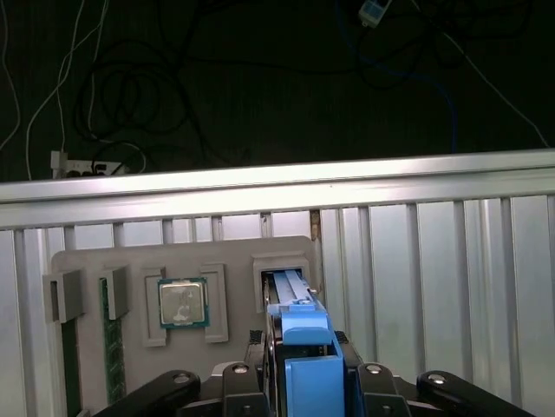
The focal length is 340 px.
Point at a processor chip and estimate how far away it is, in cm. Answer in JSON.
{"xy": [184, 306], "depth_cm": 25.6}
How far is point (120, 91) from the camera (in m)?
1.097
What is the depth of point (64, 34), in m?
1.099
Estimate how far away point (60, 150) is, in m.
1.097
